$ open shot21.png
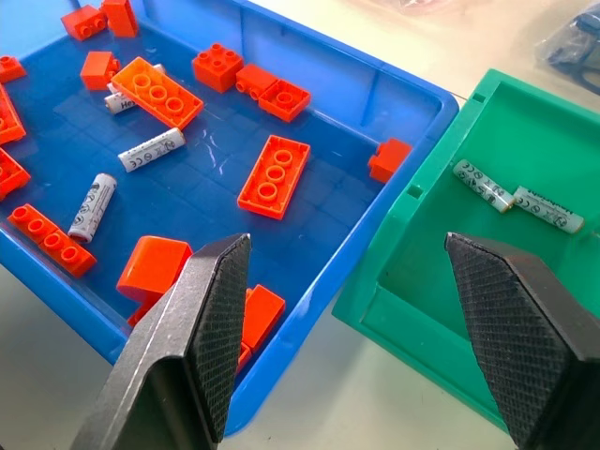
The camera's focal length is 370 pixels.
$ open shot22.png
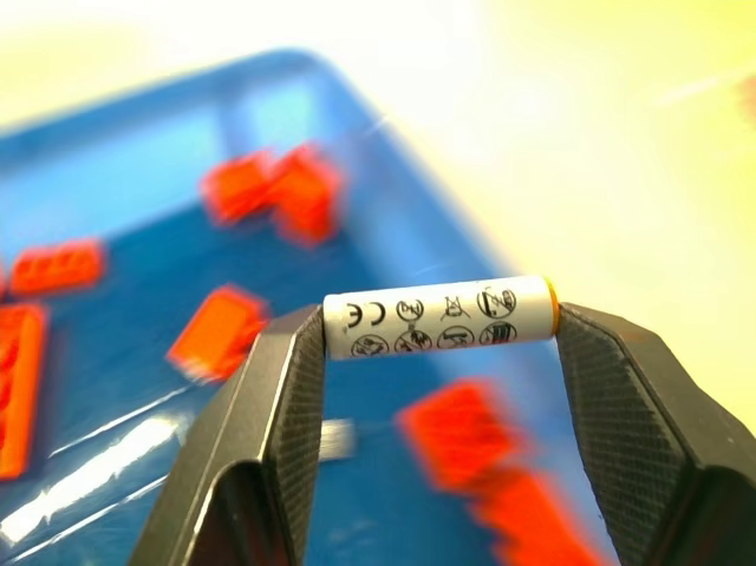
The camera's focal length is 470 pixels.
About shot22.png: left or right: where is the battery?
right
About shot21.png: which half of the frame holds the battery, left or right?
left
